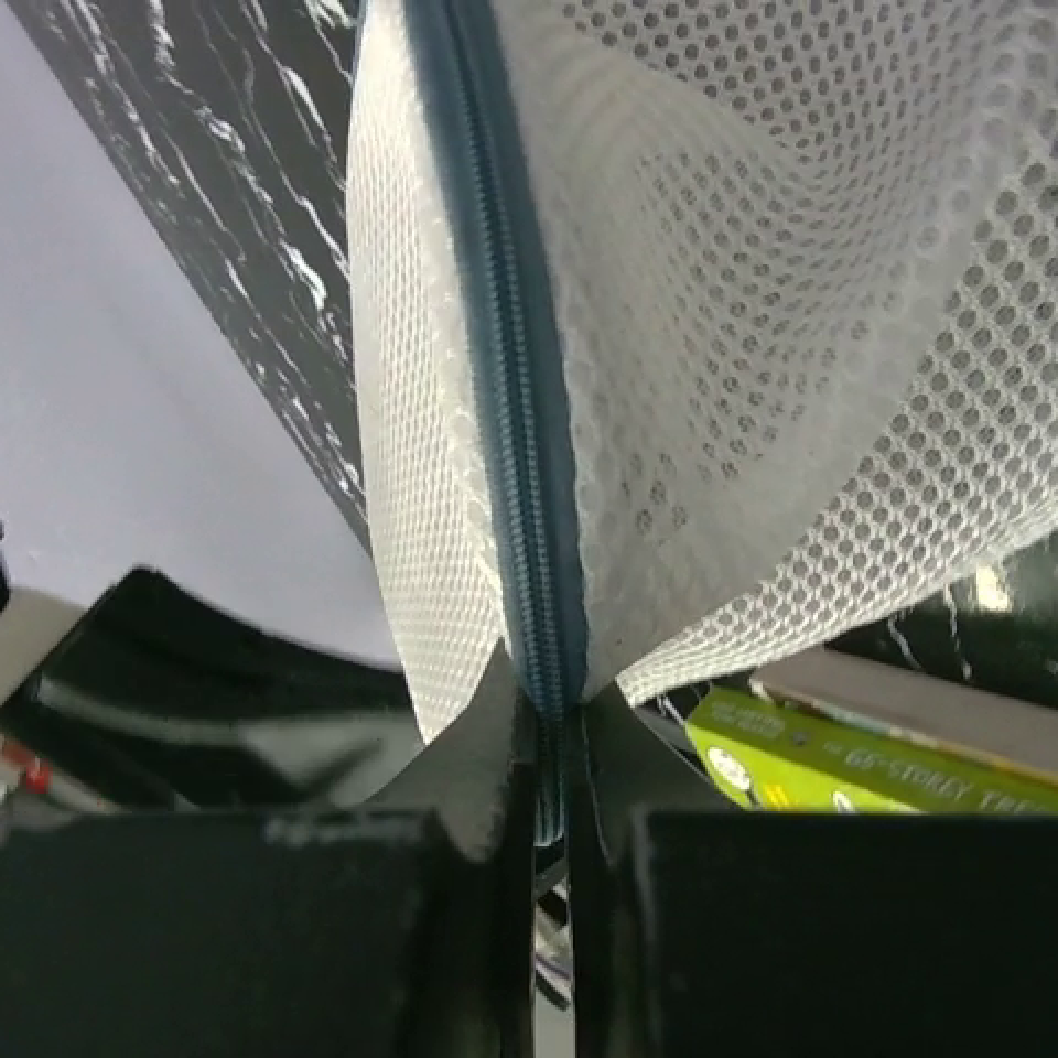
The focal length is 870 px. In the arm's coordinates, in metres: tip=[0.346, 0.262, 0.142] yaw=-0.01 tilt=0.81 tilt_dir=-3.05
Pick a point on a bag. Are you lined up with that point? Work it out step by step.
Bag: at (768, 309)
Going straight down, the gripper lands at: (961, 302)
Gap right in the image ≈ -0.005 m
Gap up in the image ≈ 0.040 m
Image right, in the arm's axes = (cos(yaw), sin(yaw)) = (cos(-0.01), sin(-0.01)) = (1.000, -0.010)
Image up, in the arm's axes = (-sin(yaw), cos(yaw)) = (0.010, 1.000)
Move = gap right × image right + gap up × image up = -0.005 × (1.000, -0.010) + 0.040 × (0.010, 1.000) = (-0.005, 0.040) m
Target = tip + move = (0.346, 0.262) + (-0.005, 0.040) = (0.341, 0.302) m
Length of the move = √((-0.005)² + 0.040²) = 0.040 m
Lined up (within 0.02 m)? 0.040 ≥ 0.02, so no
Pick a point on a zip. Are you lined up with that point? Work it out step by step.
Zip: at (523, 408)
Going straight down, the gripper lands at: (961, 302)
Gap right in the image ≈ -0.006 m
Gap up in the image ≈ 0.054 m, after correcting for the viewing angle (in raw pixels, the point is below the landing spot)
Image right, in the arm's axes = (cos(yaw), sin(yaw)) = (cos(-0.01), sin(-0.01)) = (1.000, -0.010)
Image up, in the arm's axes = (-sin(yaw), cos(yaw)) = (0.010, 1.000)
Move = gap right × image right + gap up × image up = -0.006 × (1.000, -0.010) + 0.054 × (0.010, 1.000) = (-0.005, 0.054) m
Target = tip + move = (0.346, 0.262) + (-0.005, 0.054) = (0.341, 0.316) m
Length of the move = √((-0.005)² + 0.054²) = 0.054 m
Lined up (within 0.02 m)? 0.054 ≥ 0.02, so no
